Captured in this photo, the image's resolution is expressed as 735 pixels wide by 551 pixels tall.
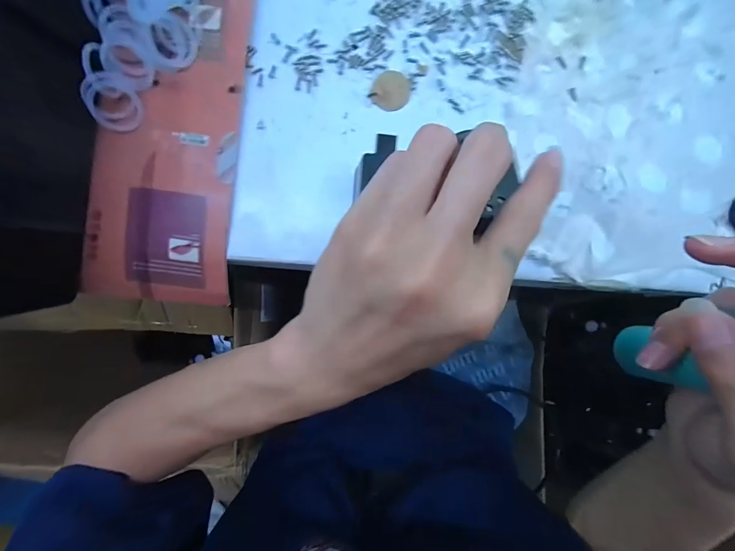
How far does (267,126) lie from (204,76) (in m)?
0.060

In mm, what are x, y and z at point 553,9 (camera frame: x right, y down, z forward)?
(135, -192, 240)

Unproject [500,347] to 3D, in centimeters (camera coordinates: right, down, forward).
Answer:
(17.1, 9.3, 42.5)

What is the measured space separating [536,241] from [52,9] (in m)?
0.361

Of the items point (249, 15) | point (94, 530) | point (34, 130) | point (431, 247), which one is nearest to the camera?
point (431, 247)

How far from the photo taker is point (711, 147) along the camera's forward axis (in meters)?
0.237

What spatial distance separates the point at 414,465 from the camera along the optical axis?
1.211ft

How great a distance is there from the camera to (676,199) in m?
0.239

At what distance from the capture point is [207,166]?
0.845 feet

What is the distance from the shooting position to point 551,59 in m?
0.239

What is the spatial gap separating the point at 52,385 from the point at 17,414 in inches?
2.53

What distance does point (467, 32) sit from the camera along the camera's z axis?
245 millimetres

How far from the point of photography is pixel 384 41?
0.250 m

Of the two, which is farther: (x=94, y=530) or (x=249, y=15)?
(x=249, y=15)

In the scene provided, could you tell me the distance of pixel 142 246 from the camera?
0.887 feet

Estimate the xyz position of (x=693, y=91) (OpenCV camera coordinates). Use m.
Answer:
(0.231, -0.131, 0.235)

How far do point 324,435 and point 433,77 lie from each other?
13.99 inches

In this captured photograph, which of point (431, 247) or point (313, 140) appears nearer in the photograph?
point (431, 247)

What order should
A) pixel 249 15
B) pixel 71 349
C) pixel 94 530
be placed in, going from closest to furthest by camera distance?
pixel 94 530, pixel 249 15, pixel 71 349

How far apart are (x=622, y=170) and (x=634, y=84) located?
2.47 inches

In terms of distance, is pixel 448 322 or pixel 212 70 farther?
pixel 212 70

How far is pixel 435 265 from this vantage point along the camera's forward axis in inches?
4.16

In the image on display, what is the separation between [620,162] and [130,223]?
375 millimetres
